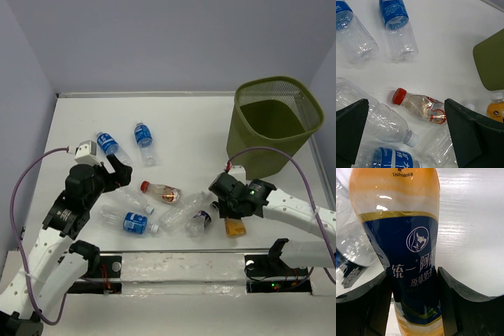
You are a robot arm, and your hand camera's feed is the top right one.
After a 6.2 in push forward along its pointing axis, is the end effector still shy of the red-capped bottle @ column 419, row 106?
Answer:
no
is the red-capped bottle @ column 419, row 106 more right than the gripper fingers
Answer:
yes
